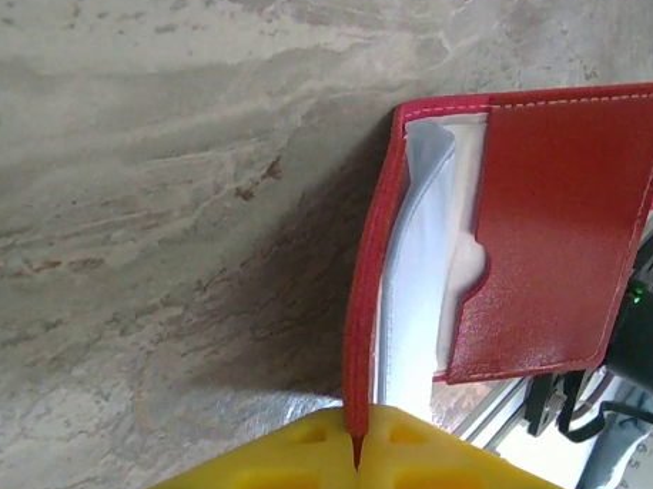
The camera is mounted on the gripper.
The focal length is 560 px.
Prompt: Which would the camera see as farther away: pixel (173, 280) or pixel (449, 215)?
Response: Pixel (449, 215) is more distant.

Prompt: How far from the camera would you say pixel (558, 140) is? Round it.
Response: About 0.14 meters.

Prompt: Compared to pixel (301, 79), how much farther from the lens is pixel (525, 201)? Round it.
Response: by 0.04 meters

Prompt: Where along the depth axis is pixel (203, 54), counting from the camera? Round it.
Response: It's roughly 0.09 meters from the lens.

